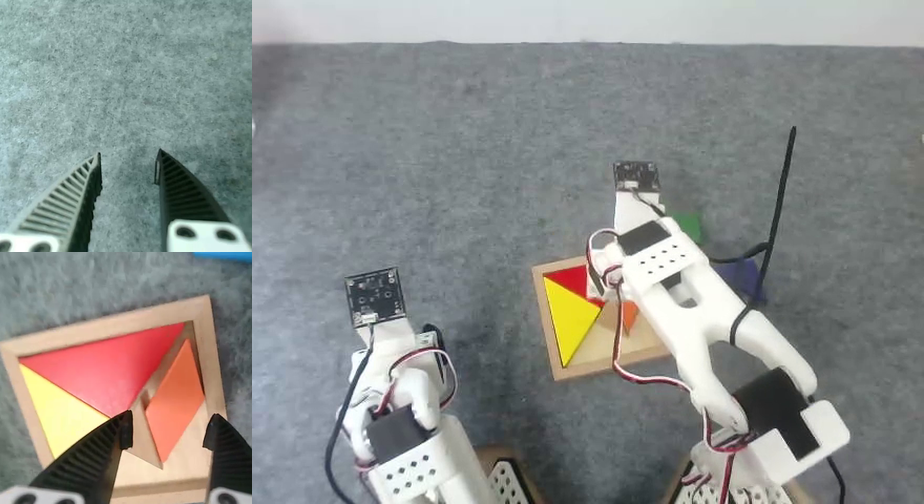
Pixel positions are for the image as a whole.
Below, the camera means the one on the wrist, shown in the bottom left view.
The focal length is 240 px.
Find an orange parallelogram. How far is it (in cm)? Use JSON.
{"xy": [175, 401], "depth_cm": 13.6}
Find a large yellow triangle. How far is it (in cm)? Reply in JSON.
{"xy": [58, 412], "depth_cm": 14.6}
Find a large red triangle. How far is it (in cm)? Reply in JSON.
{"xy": [111, 377], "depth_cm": 13.6}
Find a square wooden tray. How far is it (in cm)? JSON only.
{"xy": [106, 323], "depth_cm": 12.9}
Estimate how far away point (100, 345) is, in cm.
13.3
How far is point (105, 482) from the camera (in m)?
0.09
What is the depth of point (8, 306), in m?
0.14
